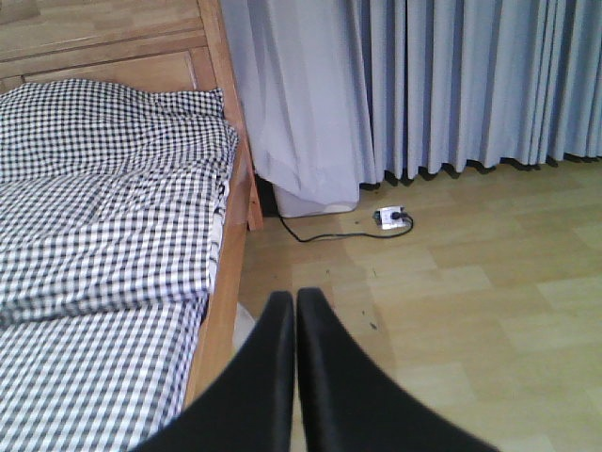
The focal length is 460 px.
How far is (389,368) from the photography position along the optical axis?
4.104 feet

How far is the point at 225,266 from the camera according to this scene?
1.107 m

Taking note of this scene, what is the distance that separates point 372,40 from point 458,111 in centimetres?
47.9

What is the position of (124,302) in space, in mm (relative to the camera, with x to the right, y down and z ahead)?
(-293, 172, 834)

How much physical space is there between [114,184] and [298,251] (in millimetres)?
804

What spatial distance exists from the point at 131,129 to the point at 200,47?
0.373m

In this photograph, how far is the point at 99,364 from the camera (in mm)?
739

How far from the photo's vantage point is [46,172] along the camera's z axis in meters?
1.362

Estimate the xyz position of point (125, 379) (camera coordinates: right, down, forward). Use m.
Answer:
(-0.246, 0.261, 0.706)

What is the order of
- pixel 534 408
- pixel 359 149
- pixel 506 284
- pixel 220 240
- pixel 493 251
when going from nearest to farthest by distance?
pixel 220 240 → pixel 534 408 → pixel 506 284 → pixel 493 251 → pixel 359 149

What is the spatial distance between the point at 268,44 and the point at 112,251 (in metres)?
1.056

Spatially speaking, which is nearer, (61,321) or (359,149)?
(61,321)

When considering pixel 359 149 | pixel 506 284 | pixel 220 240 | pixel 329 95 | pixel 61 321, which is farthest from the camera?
pixel 359 149

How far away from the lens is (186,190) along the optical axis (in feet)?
3.405

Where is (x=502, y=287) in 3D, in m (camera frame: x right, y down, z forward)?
(0.656, 0.252, 1.450)

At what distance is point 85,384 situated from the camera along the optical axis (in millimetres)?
708

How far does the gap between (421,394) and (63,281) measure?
87.1cm

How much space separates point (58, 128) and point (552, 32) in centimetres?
177.9

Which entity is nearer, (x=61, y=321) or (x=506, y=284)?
(x=61, y=321)

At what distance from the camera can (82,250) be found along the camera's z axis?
0.880 metres

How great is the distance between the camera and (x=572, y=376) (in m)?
1.155

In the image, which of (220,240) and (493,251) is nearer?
(220,240)

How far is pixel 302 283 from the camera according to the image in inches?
62.65
